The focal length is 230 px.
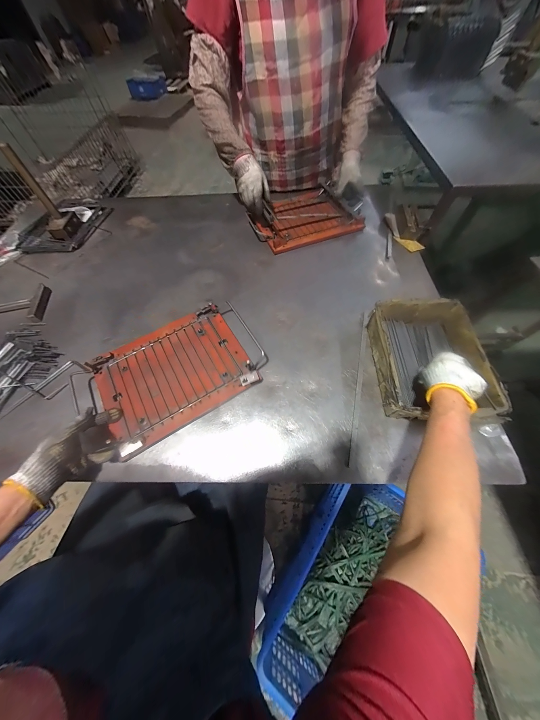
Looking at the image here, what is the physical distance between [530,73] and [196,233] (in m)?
1.17

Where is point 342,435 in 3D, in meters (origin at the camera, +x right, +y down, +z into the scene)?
(0.137, 0.142, 0.435)

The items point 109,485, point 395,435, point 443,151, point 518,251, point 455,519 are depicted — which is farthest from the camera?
point 518,251

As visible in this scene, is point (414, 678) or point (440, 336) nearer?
point (414, 678)

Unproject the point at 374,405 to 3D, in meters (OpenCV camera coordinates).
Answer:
(0.208, 0.091, 0.461)

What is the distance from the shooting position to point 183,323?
557mm

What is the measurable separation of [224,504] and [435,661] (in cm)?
42.5

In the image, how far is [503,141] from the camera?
74.3cm

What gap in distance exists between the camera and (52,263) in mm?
707

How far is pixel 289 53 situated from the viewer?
0.56 m

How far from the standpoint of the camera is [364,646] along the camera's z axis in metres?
0.15

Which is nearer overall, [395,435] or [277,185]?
[395,435]

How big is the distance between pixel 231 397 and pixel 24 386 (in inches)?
17.85

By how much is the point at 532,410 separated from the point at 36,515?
2.33 metres

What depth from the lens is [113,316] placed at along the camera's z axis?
59.4cm

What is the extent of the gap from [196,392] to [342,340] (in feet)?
1.12

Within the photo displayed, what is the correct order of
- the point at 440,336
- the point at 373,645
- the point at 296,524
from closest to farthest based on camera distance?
the point at 373,645 → the point at 440,336 → the point at 296,524

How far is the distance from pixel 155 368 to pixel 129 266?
39.9 centimetres

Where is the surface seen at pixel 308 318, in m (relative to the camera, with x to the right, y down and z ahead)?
(0.093, -0.102, 0.566)

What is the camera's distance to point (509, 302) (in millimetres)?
1195

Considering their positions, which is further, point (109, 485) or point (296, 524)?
point (296, 524)

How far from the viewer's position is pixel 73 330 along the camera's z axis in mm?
578

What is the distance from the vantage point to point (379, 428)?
17.36 inches
